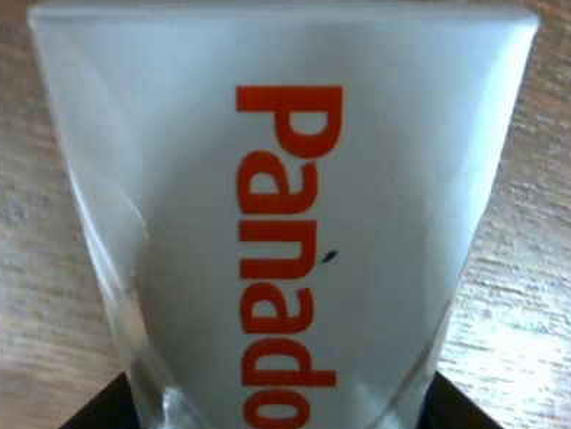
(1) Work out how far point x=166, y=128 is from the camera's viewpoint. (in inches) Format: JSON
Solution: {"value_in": 2.1}
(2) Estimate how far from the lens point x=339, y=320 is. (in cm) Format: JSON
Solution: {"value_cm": 6.2}
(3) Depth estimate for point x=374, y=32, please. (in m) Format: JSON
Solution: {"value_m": 0.050}
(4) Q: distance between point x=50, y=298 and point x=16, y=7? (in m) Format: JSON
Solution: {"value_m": 0.056}
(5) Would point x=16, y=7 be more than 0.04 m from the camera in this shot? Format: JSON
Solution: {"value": true}
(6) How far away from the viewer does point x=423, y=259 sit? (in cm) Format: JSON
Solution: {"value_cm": 6.0}
